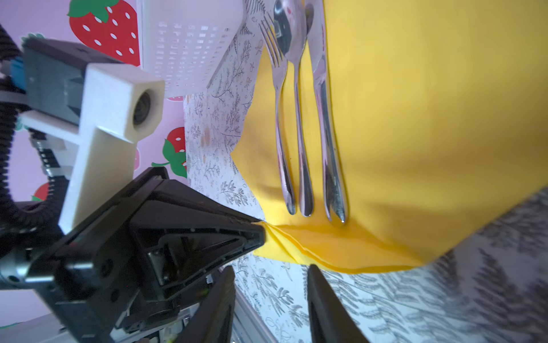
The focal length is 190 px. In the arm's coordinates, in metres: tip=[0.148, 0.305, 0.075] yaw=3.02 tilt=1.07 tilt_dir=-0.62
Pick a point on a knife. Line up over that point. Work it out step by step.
Knife: at (335, 205)
Where the gripper would land: (321, 257)
Offset right in the picture ≈ -0.007 m, after correcting for the viewing angle (in raw pixels, the point is right of the landing spot)
Offset up in the picture ≈ 0.025 m
Picture right, in the arm's axes = (cos(yaw), sin(yaw)) = (cos(3.02), sin(3.02)) = (-0.993, 0.121)
Picture up, in the arm's axes = (-sin(yaw), cos(yaw)) = (-0.121, -0.993)
Move = offset right × picture right + offset up × picture up = -0.007 × (-0.993, 0.121) + 0.025 × (-0.121, -0.993) = (0.004, -0.026) m
Goal = tip + move = (0.148, 0.305) + (0.004, -0.026) = (0.152, 0.279) m
Distance to move = √(0.004² + (-0.026)²) = 0.026 m
Lined up before moving (within 0.02 m)? 0.026 ≥ 0.02, so no
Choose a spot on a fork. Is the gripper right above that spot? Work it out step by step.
Fork: at (278, 62)
Where the gripper would land: (321, 257)
Offset right in the picture ≈ -0.070 m
Offset up in the picture ≈ 0.139 m
Picture right, in the arm's axes = (cos(yaw), sin(yaw)) = (cos(3.02), sin(3.02)) = (-0.993, 0.121)
Picture up, in the arm's axes = (-sin(yaw), cos(yaw)) = (-0.121, -0.993)
Move = offset right × picture right + offset up × picture up = -0.070 × (-0.993, 0.121) + 0.139 × (-0.121, -0.993) = (0.053, -0.146) m
Goal = tip + move = (0.148, 0.305) + (0.053, -0.146) = (0.201, 0.159) m
Distance to move = √(0.053² + (-0.146)²) = 0.155 m
Lined up (within 0.02 m)? 0.155 ≥ 0.02, so no
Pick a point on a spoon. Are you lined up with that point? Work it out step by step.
Spoon: at (290, 19)
Where the gripper would land: (321, 257)
Offset right in the picture ≈ -0.038 m
Offset up in the picture ≈ 0.153 m
Picture right, in the arm's axes = (cos(yaw), sin(yaw)) = (cos(3.02), sin(3.02)) = (-0.993, 0.121)
Picture up, in the arm's axes = (-sin(yaw), cos(yaw)) = (-0.121, -0.993)
Move = offset right × picture right + offset up × picture up = -0.038 × (-0.993, 0.121) + 0.153 × (-0.121, -0.993) = (0.019, -0.157) m
Goal = tip + move = (0.148, 0.305) + (0.019, -0.157) = (0.167, 0.148) m
Distance to move = √(0.019² + (-0.157)²) = 0.158 m
Lined up (within 0.02 m)? 0.158 ≥ 0.02, so no
